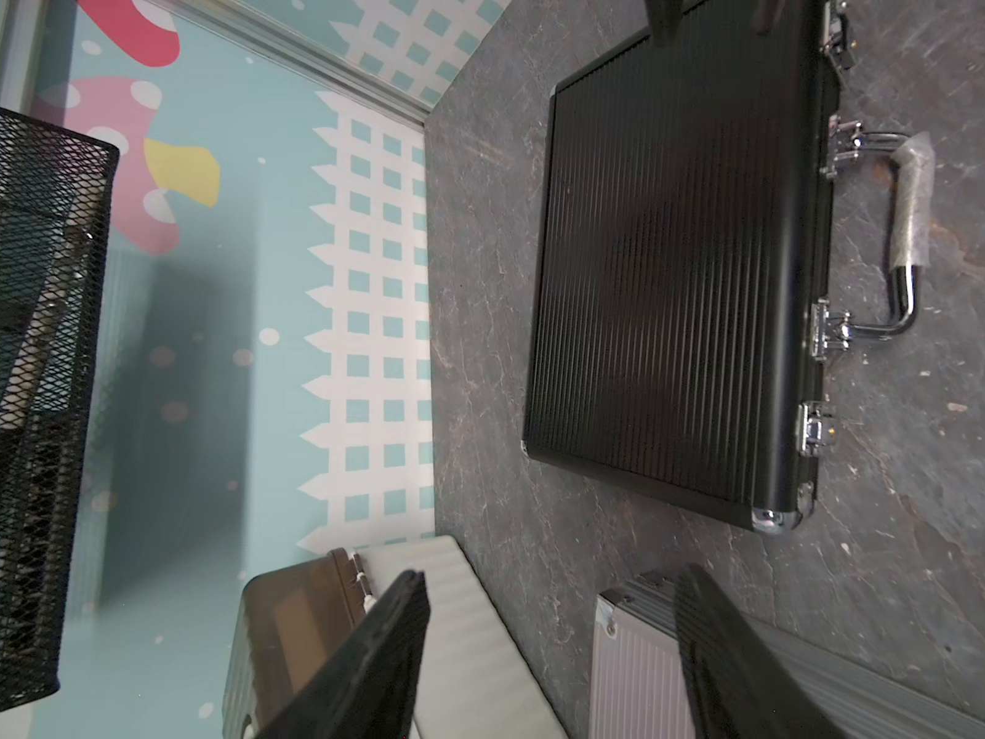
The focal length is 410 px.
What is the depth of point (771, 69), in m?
0.221
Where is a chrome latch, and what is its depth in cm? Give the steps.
Location: (816, 414)
Endpoints: (816, 456), (818, 402)
Size in the image = √((818 − 816)² + (456 − 402)²) = 54 px
True size ≈ 2.6 cm
Depth = focal length × true size / size in the image = 410 × 2.6 / 54 = 19.7 cm
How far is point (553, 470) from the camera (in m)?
0.408
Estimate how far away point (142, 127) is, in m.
0.482
